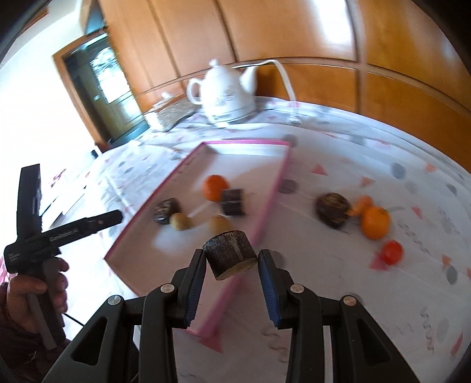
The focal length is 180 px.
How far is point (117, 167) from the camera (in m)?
0.530
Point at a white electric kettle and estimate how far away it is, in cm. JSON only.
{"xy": [226, 92], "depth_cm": 39.8}
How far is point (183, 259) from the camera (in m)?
0.214
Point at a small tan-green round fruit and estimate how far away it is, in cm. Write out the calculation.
Location: (180, 222)
Edges: (180, 212), (180, 230)
Size in pixels = 230 - 212 = 18 px
Physical size ~ 2.4 cm
Depth = focal length * physical size / size in pixels = 180 * 2.4 / 18 = 24.0 cm
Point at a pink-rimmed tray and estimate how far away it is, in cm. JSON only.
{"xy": [146, 254], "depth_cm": 23.4}
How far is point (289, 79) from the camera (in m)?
0.386
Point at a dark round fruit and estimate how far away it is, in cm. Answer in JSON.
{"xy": [331, 206], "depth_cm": 19.0}
